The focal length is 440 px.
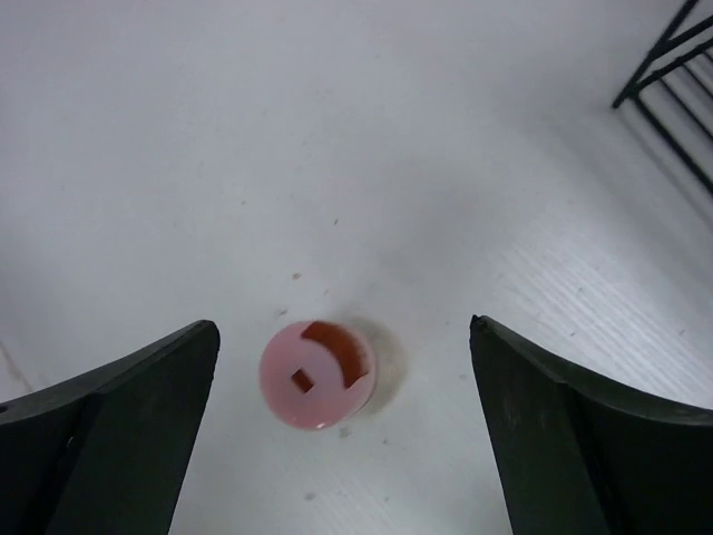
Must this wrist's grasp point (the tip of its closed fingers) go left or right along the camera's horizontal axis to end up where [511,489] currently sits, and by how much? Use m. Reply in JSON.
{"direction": "right", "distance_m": 0.044}

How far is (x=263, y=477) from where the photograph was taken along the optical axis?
28.7 cm

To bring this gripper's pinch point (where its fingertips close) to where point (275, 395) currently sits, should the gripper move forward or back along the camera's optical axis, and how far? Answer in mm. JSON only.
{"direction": "forward", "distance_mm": 38}

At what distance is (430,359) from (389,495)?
8.7 centimetres

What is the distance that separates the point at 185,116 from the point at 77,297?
16.3cm

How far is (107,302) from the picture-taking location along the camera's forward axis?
0.33 m

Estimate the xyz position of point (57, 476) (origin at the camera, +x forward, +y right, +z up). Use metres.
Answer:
(0.071, -0.049, -0.033)

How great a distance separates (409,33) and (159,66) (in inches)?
8.04

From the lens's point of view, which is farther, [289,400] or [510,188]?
[510,188]

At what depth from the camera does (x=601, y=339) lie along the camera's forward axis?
26.5cm

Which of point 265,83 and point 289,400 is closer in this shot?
point 289,400

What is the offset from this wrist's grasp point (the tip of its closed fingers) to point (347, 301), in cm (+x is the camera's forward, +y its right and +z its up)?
(14.8, -0.3, -0.2)

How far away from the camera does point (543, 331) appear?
272 millimetres

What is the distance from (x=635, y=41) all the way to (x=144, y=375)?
0.35 metres

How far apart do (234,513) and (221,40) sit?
1.154ft

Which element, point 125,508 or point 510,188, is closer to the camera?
point 125,508

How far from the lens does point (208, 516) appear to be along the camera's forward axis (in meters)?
0.29

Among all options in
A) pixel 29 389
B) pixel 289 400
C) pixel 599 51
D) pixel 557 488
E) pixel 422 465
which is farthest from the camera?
pixel 29 389

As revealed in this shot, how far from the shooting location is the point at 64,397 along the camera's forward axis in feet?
0.27

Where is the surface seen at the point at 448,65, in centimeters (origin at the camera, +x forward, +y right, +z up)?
(31.3, 6.4, 14.7)

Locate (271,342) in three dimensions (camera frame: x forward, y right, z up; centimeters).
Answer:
(19.4, -3.9, -3.2)

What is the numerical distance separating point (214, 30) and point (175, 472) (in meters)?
0.35

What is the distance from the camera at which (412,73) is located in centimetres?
31.7

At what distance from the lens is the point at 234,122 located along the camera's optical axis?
0.34 meters

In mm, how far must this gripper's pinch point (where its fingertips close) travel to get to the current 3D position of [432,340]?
146

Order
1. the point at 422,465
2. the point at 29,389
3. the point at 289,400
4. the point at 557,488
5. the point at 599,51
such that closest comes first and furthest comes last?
the point at 557,488 → the point at 289,400 → the point at 422,465 → the point at 599,51 → the point at 29,389

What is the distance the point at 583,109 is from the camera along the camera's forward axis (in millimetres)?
290
